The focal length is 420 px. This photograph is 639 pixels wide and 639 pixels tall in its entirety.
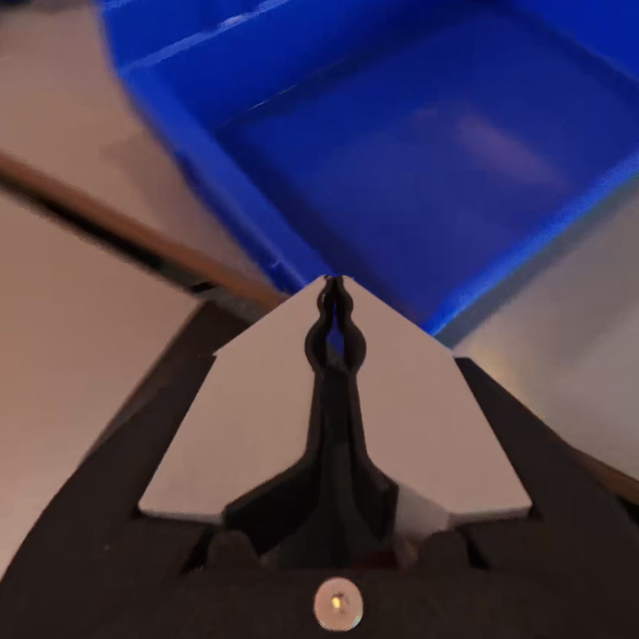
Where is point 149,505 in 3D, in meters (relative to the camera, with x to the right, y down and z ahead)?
(-0.026, 0.029, 0.066)

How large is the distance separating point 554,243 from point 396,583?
220 mm

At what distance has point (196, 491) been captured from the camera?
0.222ft

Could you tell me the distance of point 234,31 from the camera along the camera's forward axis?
0.728 feet

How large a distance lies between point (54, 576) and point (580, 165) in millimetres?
290

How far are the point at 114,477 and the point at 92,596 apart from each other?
0.019 metres

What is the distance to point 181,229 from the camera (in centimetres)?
23.5

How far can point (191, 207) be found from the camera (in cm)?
24.0

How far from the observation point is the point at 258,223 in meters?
0.172

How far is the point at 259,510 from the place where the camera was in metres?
0.067

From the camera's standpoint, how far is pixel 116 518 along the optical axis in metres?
0.064

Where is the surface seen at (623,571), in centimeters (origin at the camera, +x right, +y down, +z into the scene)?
(4.2, 3.4, 5.5)

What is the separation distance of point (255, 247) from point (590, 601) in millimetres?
160

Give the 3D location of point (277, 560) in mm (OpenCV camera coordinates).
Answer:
(-16, 96, 168)

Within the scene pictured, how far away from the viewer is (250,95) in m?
0.255

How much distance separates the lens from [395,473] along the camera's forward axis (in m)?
0.069
